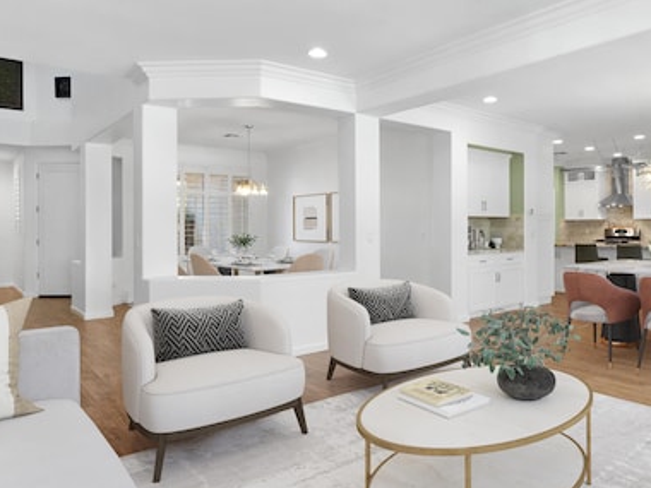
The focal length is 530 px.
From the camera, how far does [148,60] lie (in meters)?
4.83

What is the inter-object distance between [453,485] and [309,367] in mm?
2469

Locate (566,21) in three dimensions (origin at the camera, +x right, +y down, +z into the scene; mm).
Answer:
(1579, -1463, 3325)

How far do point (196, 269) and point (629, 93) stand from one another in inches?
223

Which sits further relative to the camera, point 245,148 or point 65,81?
point 245,148

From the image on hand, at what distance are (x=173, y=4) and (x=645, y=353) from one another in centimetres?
473

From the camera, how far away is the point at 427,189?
22.4 ft

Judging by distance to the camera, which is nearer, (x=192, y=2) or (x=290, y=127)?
(x=192, y=2)

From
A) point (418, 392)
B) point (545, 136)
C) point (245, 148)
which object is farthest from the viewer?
point (245, 148)

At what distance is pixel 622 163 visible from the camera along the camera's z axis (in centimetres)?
937

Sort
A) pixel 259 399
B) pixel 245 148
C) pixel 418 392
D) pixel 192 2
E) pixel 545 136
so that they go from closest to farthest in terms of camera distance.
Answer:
1. pixel 418 392
2. pixel 259 399
3. pixel 192 2
4. pixel 545 136
5. pixel 245 148

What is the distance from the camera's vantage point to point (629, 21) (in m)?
2.97

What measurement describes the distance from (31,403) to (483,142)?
563cm

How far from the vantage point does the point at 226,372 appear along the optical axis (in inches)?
112

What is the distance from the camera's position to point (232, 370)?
9.42 ft

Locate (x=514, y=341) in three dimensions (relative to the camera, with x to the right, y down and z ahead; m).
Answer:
(0.81, 0.42, 2.18)

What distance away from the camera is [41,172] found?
8858mm

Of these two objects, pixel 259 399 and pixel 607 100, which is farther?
pixel 607 100

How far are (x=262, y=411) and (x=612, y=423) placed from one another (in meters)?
2.02

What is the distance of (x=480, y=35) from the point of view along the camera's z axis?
387cm

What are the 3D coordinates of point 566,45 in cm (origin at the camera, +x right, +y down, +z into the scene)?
(159, -131, 334)

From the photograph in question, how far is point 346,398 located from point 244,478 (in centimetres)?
118

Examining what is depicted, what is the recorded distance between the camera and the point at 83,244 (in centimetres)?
758
